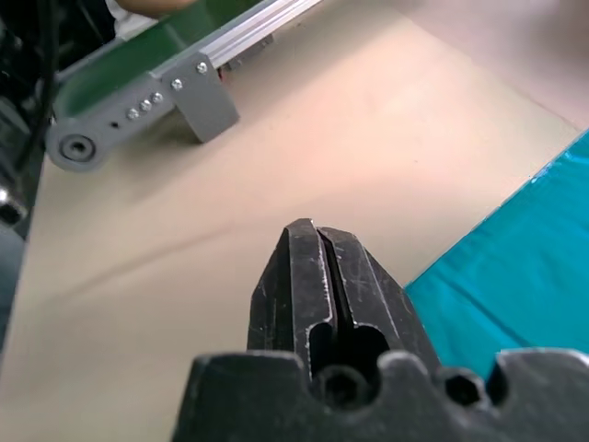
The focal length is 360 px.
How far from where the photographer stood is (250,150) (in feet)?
0.89

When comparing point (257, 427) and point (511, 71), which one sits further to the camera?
point (511, 71)

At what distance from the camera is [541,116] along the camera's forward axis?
0.21 metres

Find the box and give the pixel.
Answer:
[525, 276]

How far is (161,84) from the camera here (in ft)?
0.83

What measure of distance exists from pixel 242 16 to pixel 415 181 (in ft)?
0.57

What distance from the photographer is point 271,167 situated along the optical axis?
254 millimetres

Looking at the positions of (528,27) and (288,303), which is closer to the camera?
(288,303)

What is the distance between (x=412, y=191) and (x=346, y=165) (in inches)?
1.87

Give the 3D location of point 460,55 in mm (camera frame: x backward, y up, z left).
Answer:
(-267, 122, -125)

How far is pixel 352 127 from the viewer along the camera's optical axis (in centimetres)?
25.4

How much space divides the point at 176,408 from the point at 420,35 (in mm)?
316

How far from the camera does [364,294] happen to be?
0.07 m

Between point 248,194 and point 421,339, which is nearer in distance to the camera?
point 421,339

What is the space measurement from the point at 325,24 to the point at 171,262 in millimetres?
265

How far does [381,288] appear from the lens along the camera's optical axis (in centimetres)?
7.0

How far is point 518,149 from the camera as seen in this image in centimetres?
20.1

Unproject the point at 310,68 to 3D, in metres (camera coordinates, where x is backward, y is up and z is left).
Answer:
(-0.309, 0.130, -0.016)
